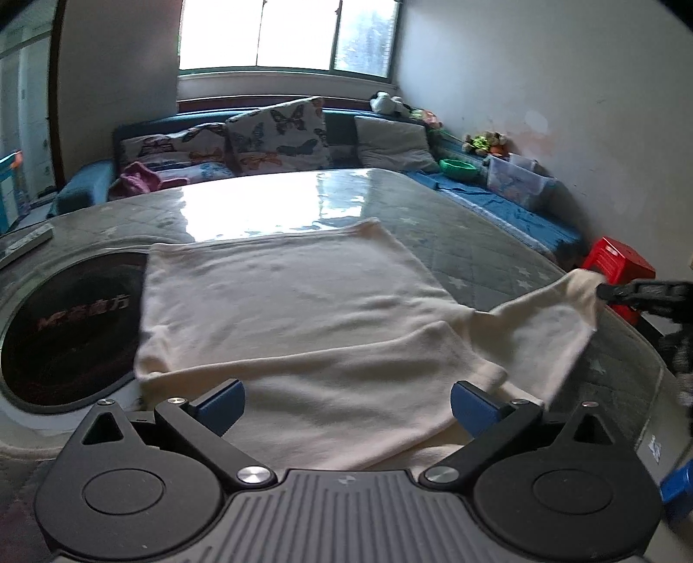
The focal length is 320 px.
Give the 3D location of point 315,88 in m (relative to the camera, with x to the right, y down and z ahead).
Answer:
(-0.277, -1.853, 2.306)

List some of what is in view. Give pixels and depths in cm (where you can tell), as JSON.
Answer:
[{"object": "remote", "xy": [26, 244]}, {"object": "blue sofa", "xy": [343, 136], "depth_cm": 197.2}, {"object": "quilted grey table", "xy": [476, 242], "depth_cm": 44.6}, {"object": "dark round mat", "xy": [65, 329]}, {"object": "red stool", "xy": [619, 264], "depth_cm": 104.8}, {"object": "cream garment", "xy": [294, 312], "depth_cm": 26.7}]

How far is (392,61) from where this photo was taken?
2.506m

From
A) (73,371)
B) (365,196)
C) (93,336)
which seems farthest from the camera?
(365,196)

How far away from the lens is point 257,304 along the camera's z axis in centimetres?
27.0

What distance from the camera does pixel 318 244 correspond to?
365mm

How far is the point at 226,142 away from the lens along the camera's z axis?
156.6cm

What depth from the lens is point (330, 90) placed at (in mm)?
2381

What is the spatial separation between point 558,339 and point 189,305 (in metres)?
0.359

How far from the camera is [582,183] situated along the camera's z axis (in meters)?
1.529

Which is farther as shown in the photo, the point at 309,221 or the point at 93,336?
the point at 309,221

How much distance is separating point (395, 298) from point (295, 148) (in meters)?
1.753

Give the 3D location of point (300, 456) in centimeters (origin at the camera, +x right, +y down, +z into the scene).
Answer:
(-2.6, 8.3, 16.0)

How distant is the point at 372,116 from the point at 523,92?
1.124 meters

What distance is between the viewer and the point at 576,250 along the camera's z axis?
1.506 meters

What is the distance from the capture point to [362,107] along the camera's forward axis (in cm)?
230.0

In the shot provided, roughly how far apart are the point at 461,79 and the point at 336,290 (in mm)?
2655

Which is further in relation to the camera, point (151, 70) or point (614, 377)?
point (151, 70)
